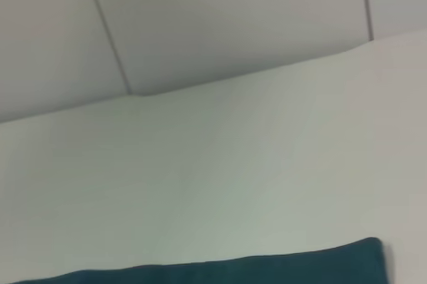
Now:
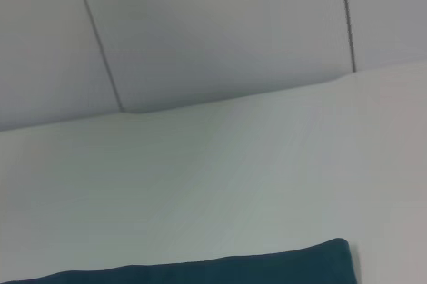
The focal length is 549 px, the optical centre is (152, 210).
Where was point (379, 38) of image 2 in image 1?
[396, 3]
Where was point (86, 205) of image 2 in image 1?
[97, 197]
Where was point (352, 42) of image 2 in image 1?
[368, 9]
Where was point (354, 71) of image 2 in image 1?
[371, 39]
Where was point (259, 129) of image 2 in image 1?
[273, 107]
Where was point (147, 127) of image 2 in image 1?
[155, 110]
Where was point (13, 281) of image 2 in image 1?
[25, 281]
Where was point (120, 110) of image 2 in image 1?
[127, 92]
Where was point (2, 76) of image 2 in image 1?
[4, 64]
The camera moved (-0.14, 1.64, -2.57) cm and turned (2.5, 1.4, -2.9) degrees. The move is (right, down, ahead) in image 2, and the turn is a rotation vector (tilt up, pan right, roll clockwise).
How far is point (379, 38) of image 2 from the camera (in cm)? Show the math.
Same point in image 1: (396, 3)
Lens distortion: small
With the camera's turn undone = (396, 3) rotated by (-2.5, -1.4, 2.9) degrees = (386, 44)
Parallax in x = 386 − 379 = 7 px, too small to triangulate
Depth ≈ 77.1 cm
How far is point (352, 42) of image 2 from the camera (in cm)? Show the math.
Same point in image 1: (368, 9)
Lens distortion: small
With the camera's turn undone = (368, 9) rotated by (-2.5, -1.4, 2.9) degrees = (359, 48)
Parallax in x = 359 − 352 = 7 px, too small to triangulate
Depth ≈ 78.6 cm
